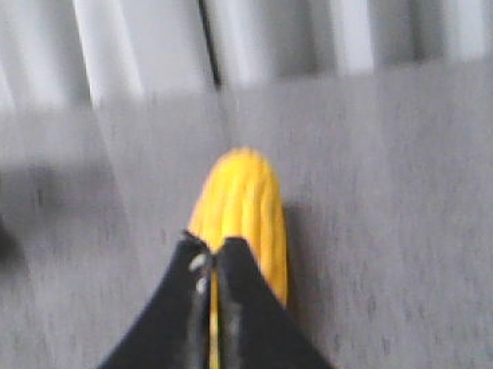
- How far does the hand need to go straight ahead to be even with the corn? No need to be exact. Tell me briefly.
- Still 18 cm.
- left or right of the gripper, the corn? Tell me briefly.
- Hmm, right.
